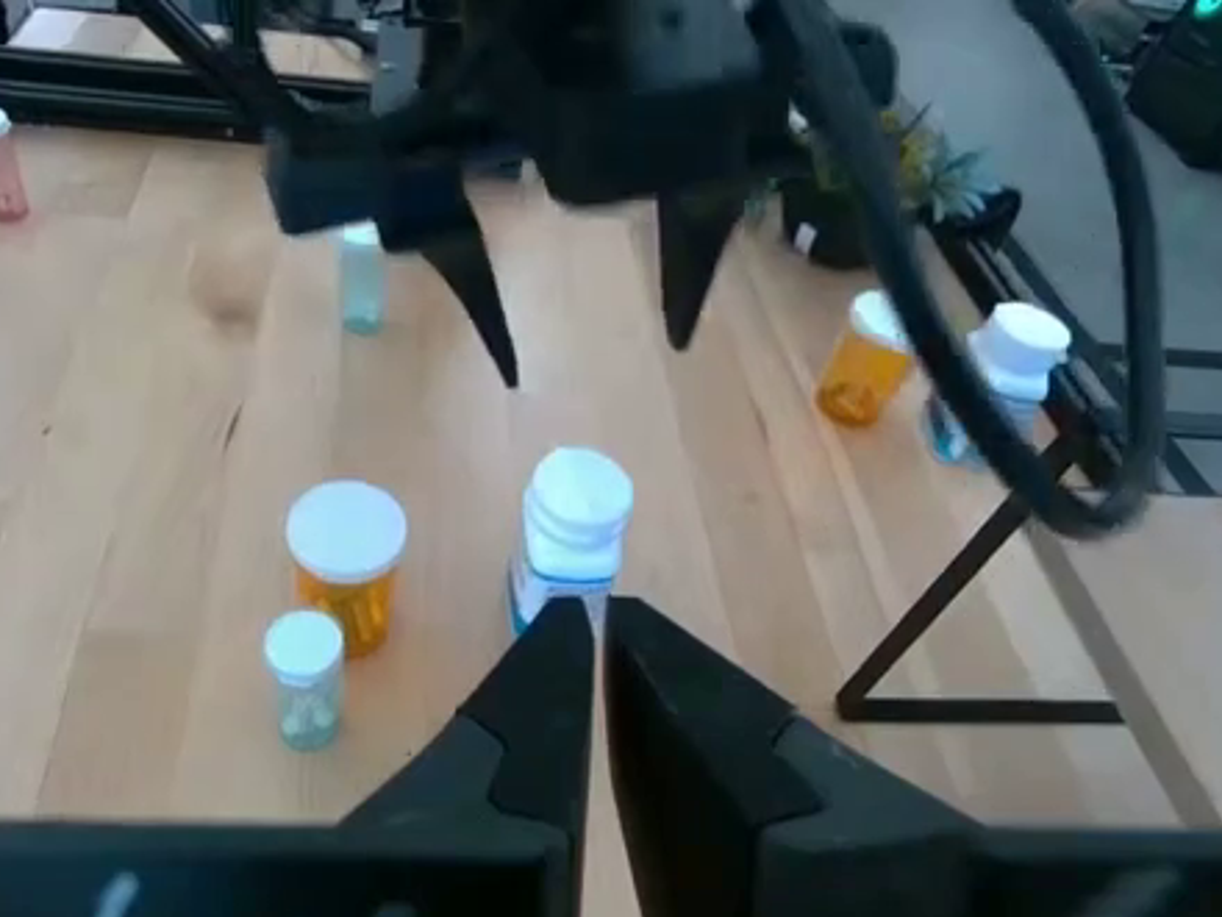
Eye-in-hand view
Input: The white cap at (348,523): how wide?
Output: approx. 4.5cm
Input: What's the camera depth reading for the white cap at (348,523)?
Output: approx. 34.4cm
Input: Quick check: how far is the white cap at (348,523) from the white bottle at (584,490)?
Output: approx. 9.1cm
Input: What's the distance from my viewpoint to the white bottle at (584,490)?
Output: approx. 34.6cm
